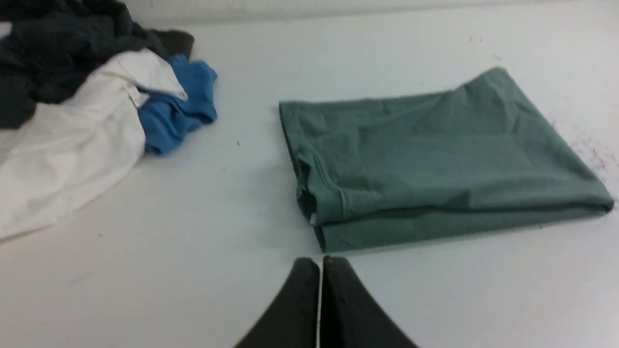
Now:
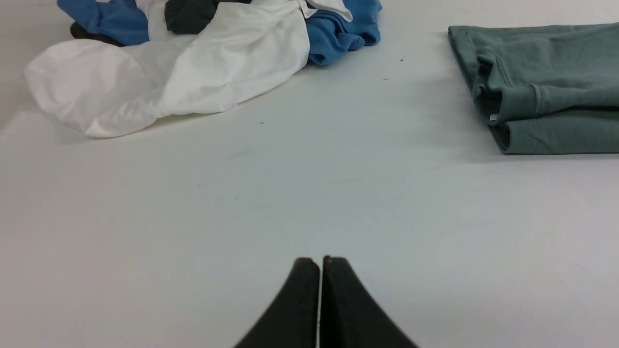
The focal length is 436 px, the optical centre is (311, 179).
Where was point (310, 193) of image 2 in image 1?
[152, 320]
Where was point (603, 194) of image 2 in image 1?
[394, 286]
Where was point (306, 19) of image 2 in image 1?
[138, 108]
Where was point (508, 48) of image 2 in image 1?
[324, 141]
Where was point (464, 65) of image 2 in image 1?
[292, 152]
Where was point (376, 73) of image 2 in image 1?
[215, 161]
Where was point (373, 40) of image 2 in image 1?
[210, 120]
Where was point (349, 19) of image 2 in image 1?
[184, 98]
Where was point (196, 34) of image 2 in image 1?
[17, 129]
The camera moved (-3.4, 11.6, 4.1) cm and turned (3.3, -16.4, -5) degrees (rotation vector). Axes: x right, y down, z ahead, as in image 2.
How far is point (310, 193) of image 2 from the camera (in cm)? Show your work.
In image 1: (152, 320)
Lens distortion: small
Without the rotation = (152, 320) rotated by (-3.3, 16.4, 5) degrees = (270, 330)
Parallax in y = 330 − 193 = 137 px
Pixels from centre = 330 − 179 = 151 px
Depth = (focal length × move down − pixels from centre × move ahead) / parallax = (436 × 11.6 − 151 × 4.1) / 137 = (5057.6 − 619.1) / 137 = 4438.5 / 137 = 32.4 cm
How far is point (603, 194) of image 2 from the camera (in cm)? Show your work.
In image 1: (394, 286)
Lens distortion: small
Without the rotation = (394, 286) rotated by (-3.3, 16.4, 5) degrees = (525, 339)
Parallax in y = 339 − 194 = 145 px
Pixels from centre = 339 − 179 = 160 px
Depth = (focal length × move down − pixels from centre × move ahead) / parallax = (436 × 11.6 − 160 × 4.1) / 145 = (5057.6 − 656) / 145 = 4401.6 / 145 = 30.4 cm
